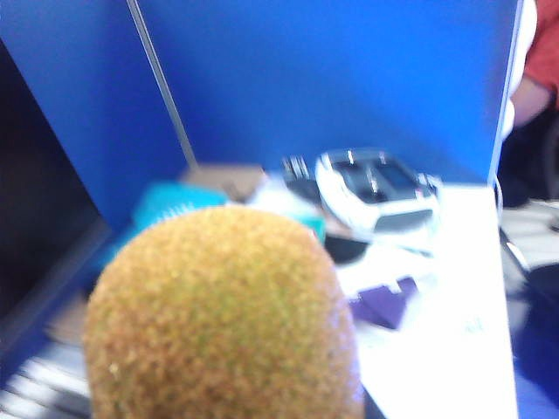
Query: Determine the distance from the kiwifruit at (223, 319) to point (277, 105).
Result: Around 64.6 cm
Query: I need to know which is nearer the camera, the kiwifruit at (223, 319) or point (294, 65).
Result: The kiwifruit at (223, 319)
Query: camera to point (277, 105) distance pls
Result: Around 69.7 cm
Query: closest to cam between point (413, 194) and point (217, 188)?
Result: Point (413, 194)
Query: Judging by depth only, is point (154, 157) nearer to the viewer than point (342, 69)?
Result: No
